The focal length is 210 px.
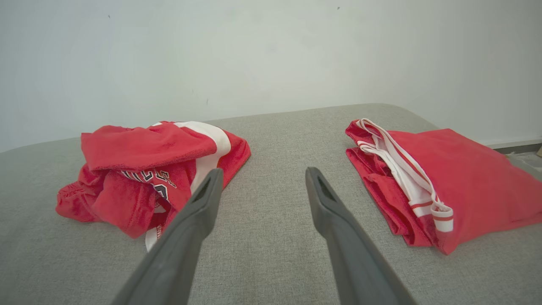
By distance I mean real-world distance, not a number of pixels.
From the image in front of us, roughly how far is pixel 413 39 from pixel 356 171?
0.52m

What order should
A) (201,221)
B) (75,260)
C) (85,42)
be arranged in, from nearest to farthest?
(201,221)
(75,260)
(85,42)

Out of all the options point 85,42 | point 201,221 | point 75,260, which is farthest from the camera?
point 85,42

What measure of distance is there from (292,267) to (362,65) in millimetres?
588

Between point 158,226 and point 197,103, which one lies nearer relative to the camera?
point 158,226

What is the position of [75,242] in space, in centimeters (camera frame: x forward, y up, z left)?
(21.6, -8.0, 21.3)

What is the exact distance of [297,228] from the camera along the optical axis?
21.2cm

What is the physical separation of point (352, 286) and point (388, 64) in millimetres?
680

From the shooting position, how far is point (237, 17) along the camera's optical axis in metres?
0.50

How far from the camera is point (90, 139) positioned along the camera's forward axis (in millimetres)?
195

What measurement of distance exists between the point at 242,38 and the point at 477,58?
67.0 centimetres

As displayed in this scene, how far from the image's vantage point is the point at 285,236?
0.677 feet

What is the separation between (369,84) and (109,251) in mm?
686

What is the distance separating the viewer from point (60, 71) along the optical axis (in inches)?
21.24

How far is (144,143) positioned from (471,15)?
2.646 ft

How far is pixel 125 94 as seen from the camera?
1.919 feet

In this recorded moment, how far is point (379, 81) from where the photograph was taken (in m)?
0.60

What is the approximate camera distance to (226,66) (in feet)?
1.84

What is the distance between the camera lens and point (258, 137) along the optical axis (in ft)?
1.17

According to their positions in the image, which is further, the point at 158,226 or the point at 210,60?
the point at 210,60

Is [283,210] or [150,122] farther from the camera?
[150,122]

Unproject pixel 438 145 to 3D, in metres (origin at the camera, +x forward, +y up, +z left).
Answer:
(0.264, 0.030, -0.216)

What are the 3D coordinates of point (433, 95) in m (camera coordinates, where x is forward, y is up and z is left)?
(0.627, 0.224, -0.498)
